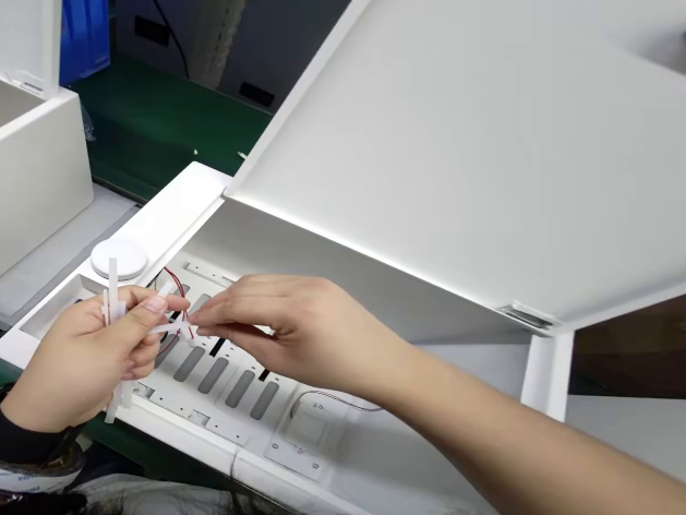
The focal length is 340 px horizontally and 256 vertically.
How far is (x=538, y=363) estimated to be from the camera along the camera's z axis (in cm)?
42.2

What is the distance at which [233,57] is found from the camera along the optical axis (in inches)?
33.74

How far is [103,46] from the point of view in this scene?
61.1 cm

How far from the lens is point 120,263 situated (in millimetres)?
233

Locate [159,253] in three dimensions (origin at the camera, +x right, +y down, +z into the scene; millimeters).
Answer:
(-145, -6, 265)

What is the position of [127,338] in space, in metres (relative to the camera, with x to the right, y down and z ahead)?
(-0.113, 0.061, 0.167)

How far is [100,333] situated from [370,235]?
285 mm

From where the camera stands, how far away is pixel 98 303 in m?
0.177

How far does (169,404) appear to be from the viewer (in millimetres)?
400

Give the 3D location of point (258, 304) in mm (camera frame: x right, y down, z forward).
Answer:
(-42, 34, 192)

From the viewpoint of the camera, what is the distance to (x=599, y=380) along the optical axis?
2.734ft

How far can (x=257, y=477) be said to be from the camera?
0.225 m

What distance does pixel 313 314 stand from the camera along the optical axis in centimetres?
18.6
